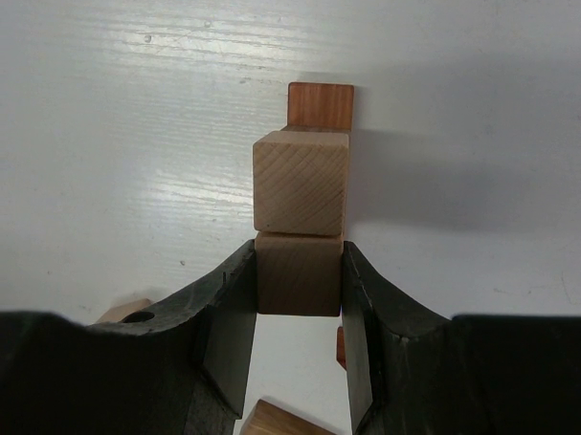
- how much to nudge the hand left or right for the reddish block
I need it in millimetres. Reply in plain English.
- 8 mm right to line up with the reddish block.
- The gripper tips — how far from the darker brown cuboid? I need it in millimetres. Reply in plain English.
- 20 mm from the fingertips.
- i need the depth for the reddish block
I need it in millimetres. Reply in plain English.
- Its depth is about 171 mm.
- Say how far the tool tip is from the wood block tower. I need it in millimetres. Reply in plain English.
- Looks like 38 mm.
